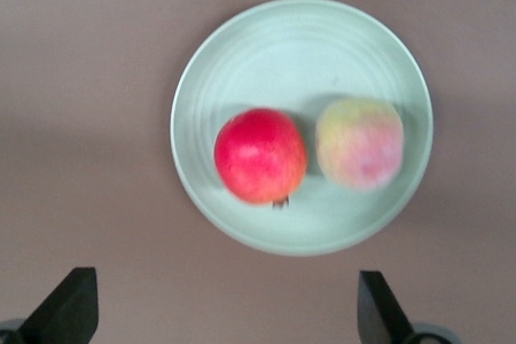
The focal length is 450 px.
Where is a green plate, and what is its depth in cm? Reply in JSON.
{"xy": [289, 54], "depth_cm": 38.6}
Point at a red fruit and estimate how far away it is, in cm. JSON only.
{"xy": [259, 145], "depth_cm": 33.1}
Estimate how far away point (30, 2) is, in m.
0.387
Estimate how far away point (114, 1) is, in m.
0.386
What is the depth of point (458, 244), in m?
0.426
